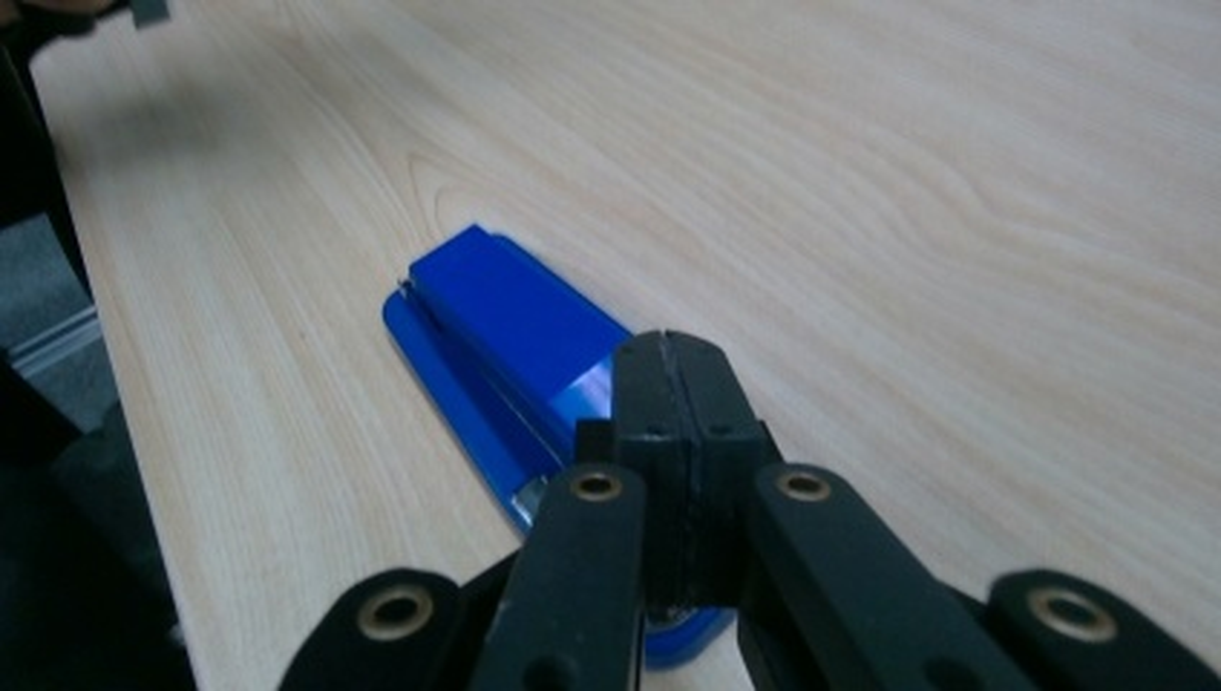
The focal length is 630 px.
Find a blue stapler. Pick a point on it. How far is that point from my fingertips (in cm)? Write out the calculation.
Where the fingertips would meet: pixel (658, 381), depth ≈ 11.2 cm
Blue stapler: pixel (505, 338), depth ≈ 16.4 cm
Ahead = object depth - fingertip depth = 16.4 - 11.2 = 5.2 cm
Right of the fingertips ≈ -3.6 cm
Down from the fingertips ≈ -0.8 cm
Distance = sqrt(ahead^2 + right^2 + down^2) = sqrt(5.2^2 + (-3.6)^2 + (-0.8)^2) = 6.4 cm
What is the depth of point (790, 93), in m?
0.24
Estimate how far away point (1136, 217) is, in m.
0.18
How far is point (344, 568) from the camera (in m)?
0.16
